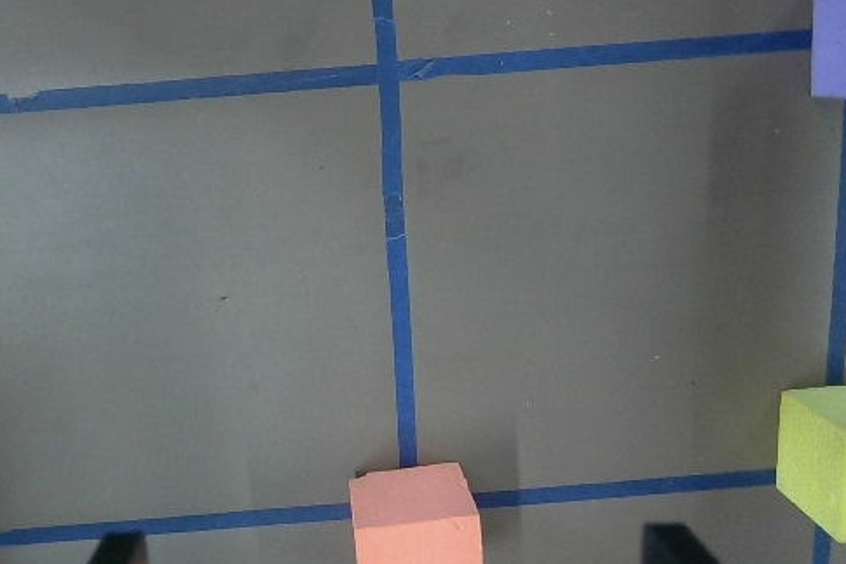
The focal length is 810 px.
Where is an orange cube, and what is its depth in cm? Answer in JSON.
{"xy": [417, 522], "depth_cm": 39.3}
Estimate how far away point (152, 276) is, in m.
0.43
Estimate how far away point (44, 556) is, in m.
0.46
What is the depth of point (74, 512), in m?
0.46
